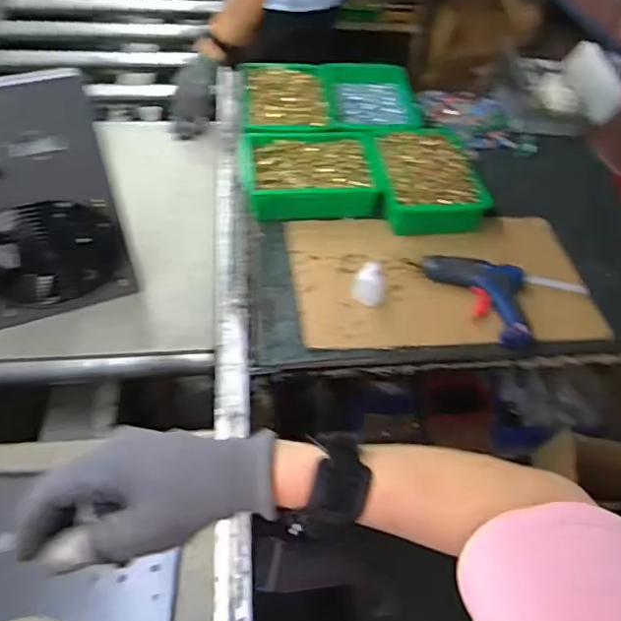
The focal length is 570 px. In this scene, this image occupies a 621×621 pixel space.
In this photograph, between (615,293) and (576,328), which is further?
(615,293)

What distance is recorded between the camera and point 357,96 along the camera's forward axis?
129.5 cm

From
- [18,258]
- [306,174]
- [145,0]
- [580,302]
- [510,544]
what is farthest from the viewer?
[145,0]

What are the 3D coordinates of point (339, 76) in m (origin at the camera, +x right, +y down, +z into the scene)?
(0.067, -0.546, 1.314)

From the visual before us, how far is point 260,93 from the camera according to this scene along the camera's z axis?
3.875 ft

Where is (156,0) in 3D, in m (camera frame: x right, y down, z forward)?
(-0.519, -1.049, 1.922)

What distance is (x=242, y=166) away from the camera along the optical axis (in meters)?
1.079

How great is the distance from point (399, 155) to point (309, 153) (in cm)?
17.7

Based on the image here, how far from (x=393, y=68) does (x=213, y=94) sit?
1.387 feet

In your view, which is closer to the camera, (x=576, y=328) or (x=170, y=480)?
(x=170, y=480)

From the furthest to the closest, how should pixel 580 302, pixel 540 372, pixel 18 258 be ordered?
pixel 540 372, pixel 580 302, pixel 18 258

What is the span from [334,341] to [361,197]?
12.22 inches

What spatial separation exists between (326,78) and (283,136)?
27.8 cm

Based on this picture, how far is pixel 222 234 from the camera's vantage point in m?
1.052

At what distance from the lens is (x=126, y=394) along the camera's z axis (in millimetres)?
1162

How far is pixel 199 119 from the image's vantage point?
119.2 centimetres

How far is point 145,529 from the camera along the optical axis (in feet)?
1.036

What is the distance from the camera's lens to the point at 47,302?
2.864ft

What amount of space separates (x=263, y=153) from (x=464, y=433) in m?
0.720

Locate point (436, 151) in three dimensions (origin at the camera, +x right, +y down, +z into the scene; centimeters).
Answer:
(24.3, -30.7, 108.3)

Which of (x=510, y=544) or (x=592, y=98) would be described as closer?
(x=510, y=544)

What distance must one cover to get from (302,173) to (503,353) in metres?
0.508

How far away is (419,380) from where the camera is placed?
1219mm
